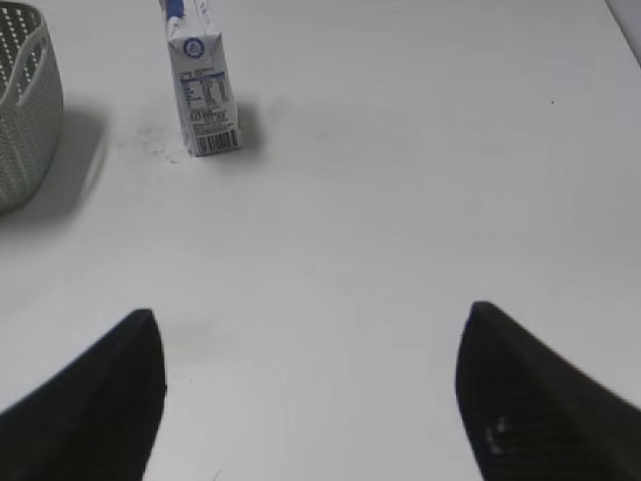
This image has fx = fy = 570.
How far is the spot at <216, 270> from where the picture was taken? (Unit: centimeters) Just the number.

38.3

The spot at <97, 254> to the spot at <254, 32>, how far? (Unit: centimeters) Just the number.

29.7

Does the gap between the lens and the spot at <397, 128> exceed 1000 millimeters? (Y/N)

N

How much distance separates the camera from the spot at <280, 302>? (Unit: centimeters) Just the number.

36.6

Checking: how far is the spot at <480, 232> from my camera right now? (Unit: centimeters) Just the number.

40.6

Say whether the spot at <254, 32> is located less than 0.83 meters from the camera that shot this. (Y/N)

Y

